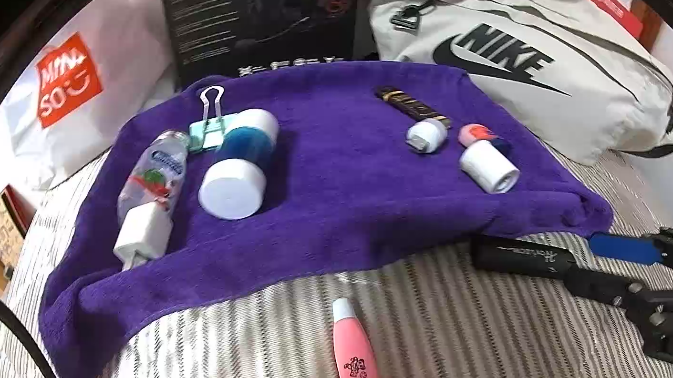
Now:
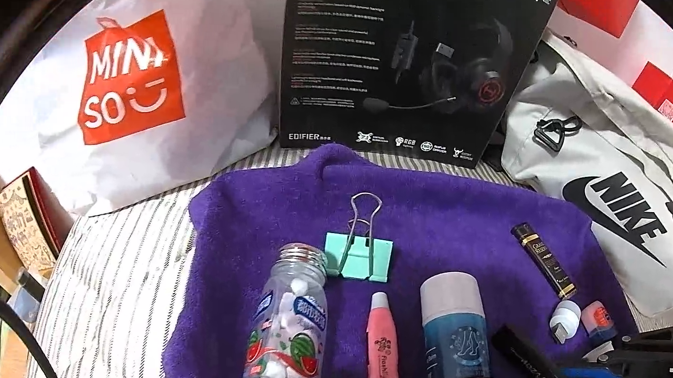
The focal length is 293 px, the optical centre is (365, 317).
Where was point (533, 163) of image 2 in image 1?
[403, 48]
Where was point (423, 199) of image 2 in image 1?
[279, 89]
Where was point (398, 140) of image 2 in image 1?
[274, 64]
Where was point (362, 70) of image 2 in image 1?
[227, 23]
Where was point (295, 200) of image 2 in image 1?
[178, 116]
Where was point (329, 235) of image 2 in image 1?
[192, 125]
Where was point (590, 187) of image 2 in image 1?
[455, 45]
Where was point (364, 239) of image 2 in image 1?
[216, 119]
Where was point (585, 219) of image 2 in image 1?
[456, 72]
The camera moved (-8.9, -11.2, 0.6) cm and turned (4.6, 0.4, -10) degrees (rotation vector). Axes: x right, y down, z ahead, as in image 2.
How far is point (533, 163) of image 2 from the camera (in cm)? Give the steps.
Same point in image 1: (403, 48)
Lens distortion: too large to triangulate
Depth ≈ 24.3 cm
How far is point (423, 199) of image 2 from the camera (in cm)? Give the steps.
Same point in image 1: (279, 89)
Lens distortion: too large to triangulate
Depth ≈ 21.0 cm
